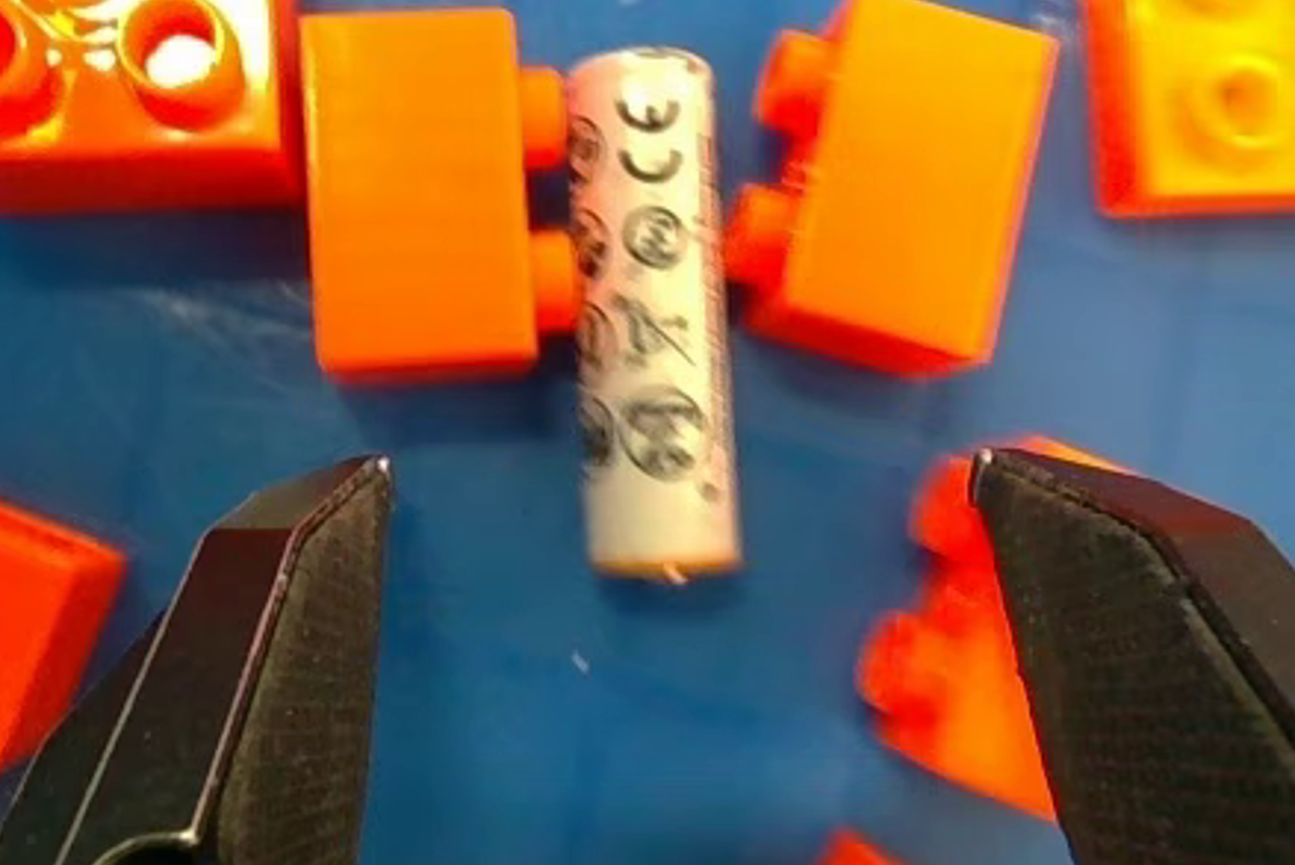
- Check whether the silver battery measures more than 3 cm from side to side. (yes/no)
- no
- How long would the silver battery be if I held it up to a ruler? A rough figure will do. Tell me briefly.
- A ruler laid along the silver battery would read about 5 cm.
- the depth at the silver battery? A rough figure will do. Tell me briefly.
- The distance from the camera to the silver battery is 11 cm.
